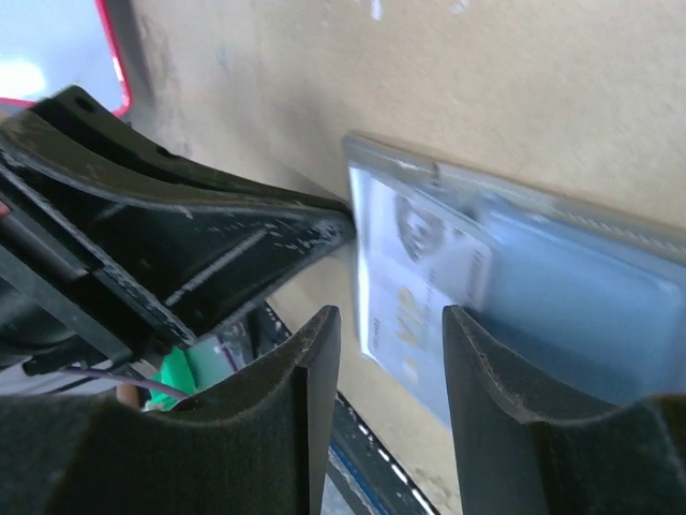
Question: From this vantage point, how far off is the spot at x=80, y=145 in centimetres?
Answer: Roughly 17.2 centimetres.

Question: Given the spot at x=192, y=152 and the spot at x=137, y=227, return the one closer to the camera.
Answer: The closer one is the spot at x=137, y=227.

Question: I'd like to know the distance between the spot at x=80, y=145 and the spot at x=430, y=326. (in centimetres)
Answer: I get 14.1 centimetres.

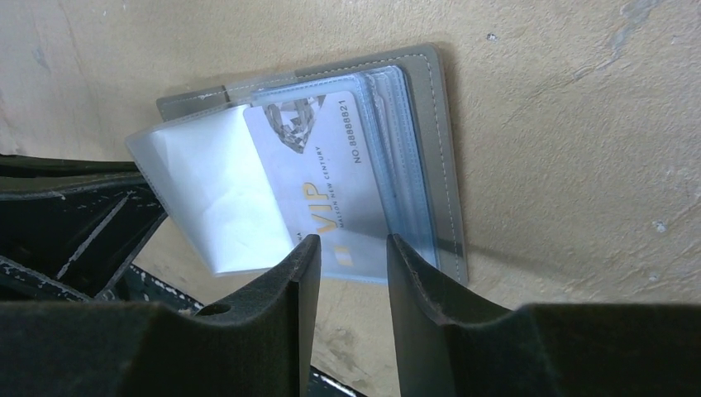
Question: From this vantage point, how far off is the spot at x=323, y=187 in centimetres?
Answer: Roughly 15.5 centimetres.

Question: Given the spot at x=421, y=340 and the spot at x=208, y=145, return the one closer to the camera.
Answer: The closer one is the spot at x=421, y=340.

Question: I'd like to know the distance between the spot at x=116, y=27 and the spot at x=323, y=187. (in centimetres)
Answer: I get 15.2 centimetres.

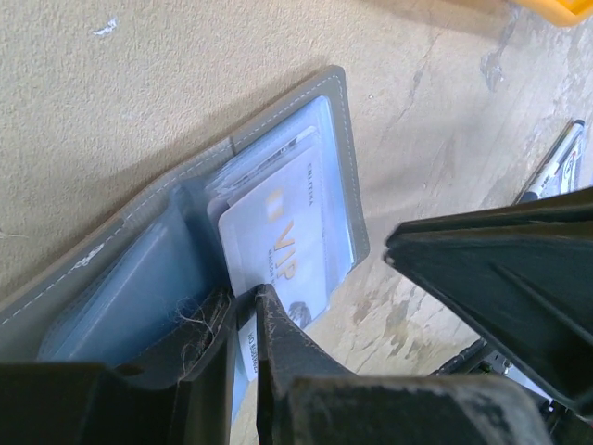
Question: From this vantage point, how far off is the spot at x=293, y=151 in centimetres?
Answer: Roughly 14.8 centimetres.

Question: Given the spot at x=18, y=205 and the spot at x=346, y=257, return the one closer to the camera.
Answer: The closer one is the spot at x=18, y=205.

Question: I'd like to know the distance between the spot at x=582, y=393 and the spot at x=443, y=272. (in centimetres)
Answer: I get 5.9 centimetres.

